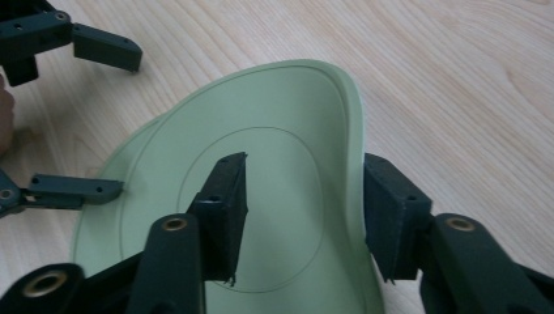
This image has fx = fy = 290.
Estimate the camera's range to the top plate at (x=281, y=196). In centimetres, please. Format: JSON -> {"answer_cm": 13.5}
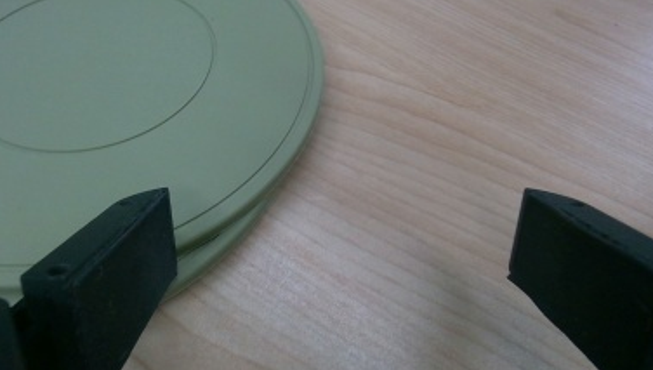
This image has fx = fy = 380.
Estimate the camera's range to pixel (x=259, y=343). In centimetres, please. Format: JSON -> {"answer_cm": 10.4}
